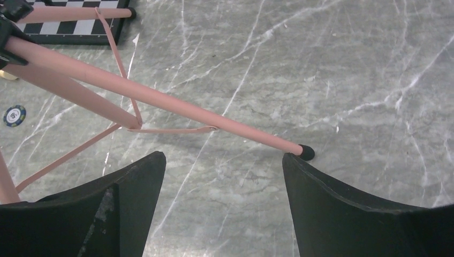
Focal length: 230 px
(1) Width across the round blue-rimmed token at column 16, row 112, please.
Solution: 40 mm or so.
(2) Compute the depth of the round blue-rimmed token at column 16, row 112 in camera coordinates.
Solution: 405 mm from the camera.
